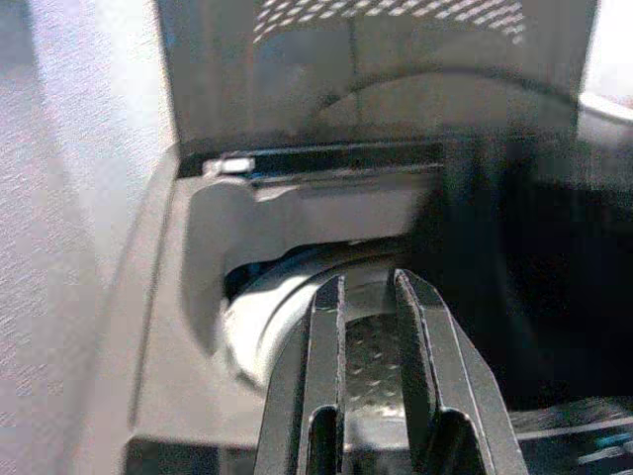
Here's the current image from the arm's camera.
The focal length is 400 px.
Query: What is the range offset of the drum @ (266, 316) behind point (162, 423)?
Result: ~10.4 in
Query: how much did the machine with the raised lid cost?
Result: can't tell its price from a photo.
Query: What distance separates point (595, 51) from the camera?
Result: ~16.6 in
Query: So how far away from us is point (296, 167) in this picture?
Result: ~15.8 in
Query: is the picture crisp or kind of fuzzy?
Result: fuzzy and grainy
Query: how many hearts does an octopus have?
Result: three
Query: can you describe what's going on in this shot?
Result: a dark two-fingered gripper is pointing into what looks like an open top-loading washing machine, with a round tub and a holed metal surface inside. the lid is raised at the back, and a big dark blurry shape covers much of the right side. a pale wall is on the left.
